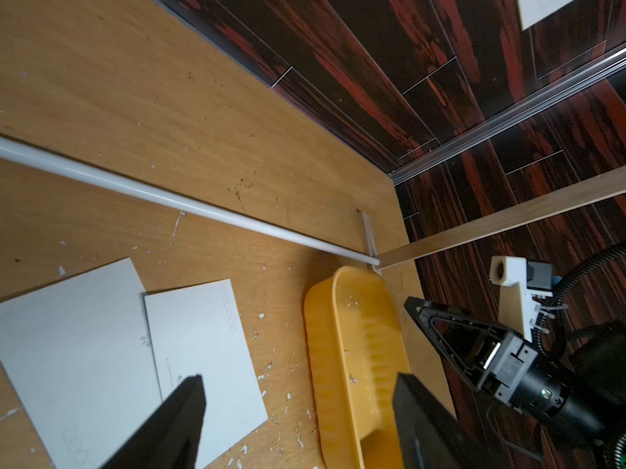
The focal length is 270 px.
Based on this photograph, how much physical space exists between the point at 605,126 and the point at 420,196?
37.8cm

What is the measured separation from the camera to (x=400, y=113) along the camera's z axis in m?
0.645

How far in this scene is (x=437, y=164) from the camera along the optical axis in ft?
2.661

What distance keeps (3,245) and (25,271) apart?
2.1cm

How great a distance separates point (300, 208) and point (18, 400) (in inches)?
14.17

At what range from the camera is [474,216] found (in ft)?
2.391

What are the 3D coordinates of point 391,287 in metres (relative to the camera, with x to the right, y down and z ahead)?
(0.166, 0.108, 0.597)

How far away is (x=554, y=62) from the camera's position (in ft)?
1.932

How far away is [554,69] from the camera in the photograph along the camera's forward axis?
0.607 m

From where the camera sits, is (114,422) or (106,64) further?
(106,64)

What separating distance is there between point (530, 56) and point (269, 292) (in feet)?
2.180

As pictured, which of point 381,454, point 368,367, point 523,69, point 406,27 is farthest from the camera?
point 523,69

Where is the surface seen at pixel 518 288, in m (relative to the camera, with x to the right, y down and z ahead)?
(0.206, 0.051, 0.289)

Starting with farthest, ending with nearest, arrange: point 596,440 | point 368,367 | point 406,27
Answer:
point 406,27 → point 368,367 → point 596,440

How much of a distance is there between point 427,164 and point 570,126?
29.5 centimetres

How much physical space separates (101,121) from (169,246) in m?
0.129

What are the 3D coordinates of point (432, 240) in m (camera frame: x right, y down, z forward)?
(0.203, 0.009, 0.483)

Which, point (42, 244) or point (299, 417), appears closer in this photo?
point (42, 244)

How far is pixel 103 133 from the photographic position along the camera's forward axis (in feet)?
0.802

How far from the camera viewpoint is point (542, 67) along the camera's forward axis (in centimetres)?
59.8

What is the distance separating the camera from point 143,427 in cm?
7.0

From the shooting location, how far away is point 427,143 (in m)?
0.769

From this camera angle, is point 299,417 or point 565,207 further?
point 565,207
